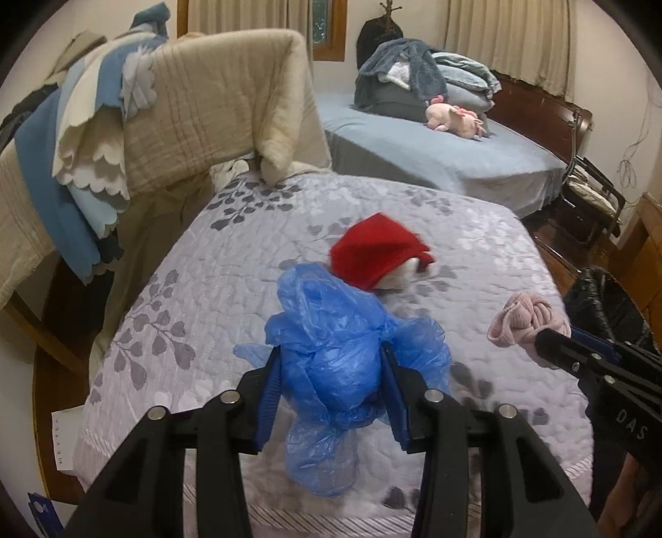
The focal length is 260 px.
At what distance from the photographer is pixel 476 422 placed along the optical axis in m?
0.062

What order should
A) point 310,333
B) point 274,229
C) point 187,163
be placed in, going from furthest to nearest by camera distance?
point 187,163 → point 274,229 → point 310,333

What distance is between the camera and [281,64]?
1.153 feet

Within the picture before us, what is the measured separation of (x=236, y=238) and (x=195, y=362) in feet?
0.581

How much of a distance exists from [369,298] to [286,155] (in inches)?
13.49

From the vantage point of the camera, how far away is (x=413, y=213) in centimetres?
38.0

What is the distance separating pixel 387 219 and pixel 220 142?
371mm

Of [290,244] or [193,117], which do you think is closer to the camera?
[290,244]

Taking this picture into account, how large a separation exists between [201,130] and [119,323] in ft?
2.650

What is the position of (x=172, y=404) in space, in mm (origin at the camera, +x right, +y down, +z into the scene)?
(-141, 117, 171)

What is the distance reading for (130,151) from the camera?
0.310m

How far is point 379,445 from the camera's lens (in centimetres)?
16.1

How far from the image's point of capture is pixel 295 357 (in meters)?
0.095

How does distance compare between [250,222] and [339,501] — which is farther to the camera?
[250,222]

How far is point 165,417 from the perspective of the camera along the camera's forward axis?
0.057 metres

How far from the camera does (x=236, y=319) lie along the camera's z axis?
239mm

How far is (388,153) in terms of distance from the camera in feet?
2.453

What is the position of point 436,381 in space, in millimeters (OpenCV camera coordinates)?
(53, 56, 111)

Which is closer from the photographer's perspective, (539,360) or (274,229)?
(539,360)

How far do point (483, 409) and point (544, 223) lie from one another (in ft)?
6.478

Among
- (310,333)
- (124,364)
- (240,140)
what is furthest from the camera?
(240,140)

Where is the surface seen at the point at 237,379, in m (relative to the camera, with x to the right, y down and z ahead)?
(-0.081, 0.094, 0.196)

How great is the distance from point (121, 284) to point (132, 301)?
14.9 centimetres
